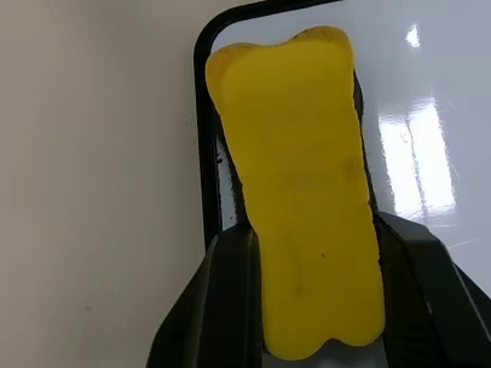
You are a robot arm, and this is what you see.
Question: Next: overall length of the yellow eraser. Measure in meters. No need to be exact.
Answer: around 0.06 meters

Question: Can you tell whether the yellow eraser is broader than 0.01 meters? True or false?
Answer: true

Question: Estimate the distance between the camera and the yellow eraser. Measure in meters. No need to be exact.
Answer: 0.10 meters from the camera.

